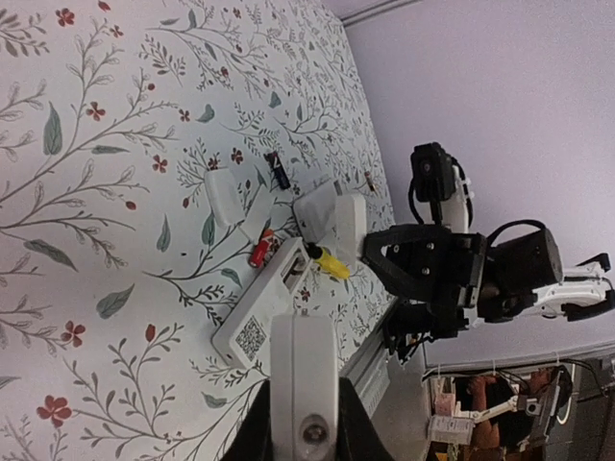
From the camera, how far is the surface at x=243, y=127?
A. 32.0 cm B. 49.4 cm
A
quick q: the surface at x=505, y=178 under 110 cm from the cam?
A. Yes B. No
A
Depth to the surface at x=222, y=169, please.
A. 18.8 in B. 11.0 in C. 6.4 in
B
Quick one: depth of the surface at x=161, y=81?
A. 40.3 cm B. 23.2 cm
B
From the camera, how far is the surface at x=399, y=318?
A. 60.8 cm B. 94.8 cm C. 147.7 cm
A
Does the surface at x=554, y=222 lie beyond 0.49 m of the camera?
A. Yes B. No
A
